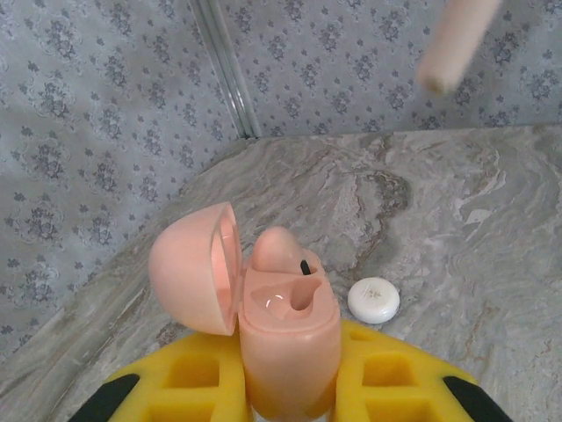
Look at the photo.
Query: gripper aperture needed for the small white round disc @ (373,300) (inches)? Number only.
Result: 1.9
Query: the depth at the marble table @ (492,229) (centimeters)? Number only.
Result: 38.5
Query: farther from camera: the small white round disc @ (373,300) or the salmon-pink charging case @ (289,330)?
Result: small white round disc
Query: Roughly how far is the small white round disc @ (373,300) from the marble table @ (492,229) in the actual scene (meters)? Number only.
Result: 0.172
